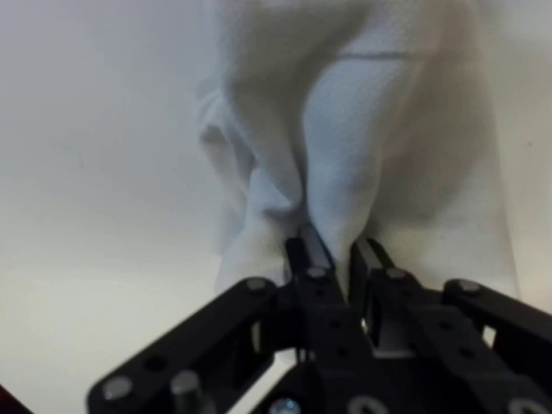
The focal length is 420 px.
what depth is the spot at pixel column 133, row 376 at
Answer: Somewhere near 8.4 centimetres.
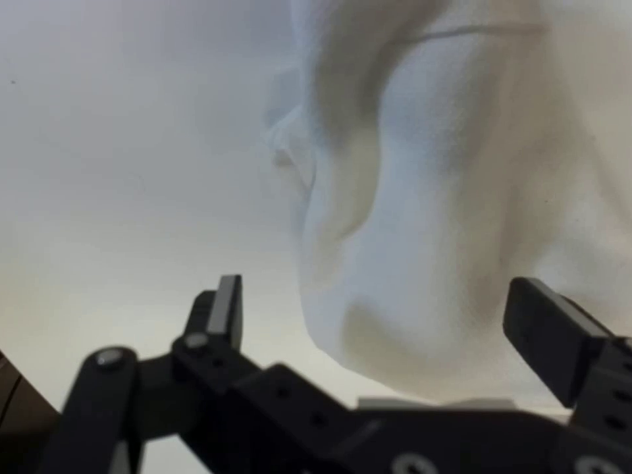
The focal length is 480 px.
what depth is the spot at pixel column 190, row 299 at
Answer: Somewhere near 23.8 centimetres.
